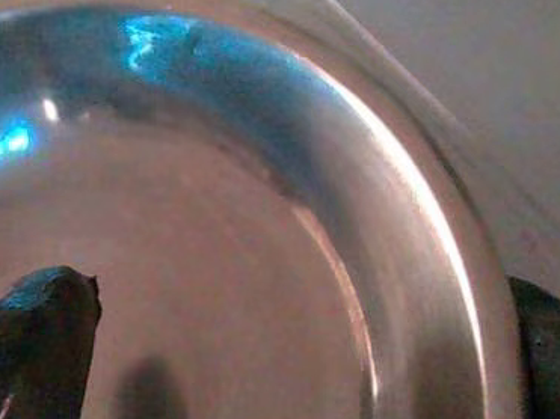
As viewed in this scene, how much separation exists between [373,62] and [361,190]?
0.048 meters

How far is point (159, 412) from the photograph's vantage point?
0.108m

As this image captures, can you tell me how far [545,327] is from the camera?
74mm

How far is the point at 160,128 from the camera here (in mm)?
132

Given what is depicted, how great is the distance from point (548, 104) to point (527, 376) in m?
0.069

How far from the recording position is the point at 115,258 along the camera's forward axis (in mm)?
128

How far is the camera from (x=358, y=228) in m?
0.105

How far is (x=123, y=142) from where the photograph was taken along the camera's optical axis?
136mm

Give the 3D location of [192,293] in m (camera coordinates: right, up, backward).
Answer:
(-0.018, -0.017, -0.120)

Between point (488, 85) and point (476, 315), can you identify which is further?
point (488, 85)

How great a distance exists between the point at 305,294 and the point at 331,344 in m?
0.010

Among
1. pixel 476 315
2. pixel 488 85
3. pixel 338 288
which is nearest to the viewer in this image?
pixel 476 315

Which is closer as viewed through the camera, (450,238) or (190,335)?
(450,238)

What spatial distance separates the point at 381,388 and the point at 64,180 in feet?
0.276

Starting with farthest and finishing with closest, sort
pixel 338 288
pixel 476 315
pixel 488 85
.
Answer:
pixel 488 85
pixel 338 288
pixel 476 315

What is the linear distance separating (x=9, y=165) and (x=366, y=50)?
0.284 ft

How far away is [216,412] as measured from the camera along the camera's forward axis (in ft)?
0.350

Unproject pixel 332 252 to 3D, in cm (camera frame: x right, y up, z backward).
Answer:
(0.9, -0.8, -11.1)

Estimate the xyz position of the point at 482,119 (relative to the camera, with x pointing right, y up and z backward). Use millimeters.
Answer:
(39, 17, -127)

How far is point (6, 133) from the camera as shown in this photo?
0.140m

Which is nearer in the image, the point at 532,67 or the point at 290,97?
the point at 290,97

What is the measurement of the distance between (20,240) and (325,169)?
73mm

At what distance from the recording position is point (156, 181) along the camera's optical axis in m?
0.132
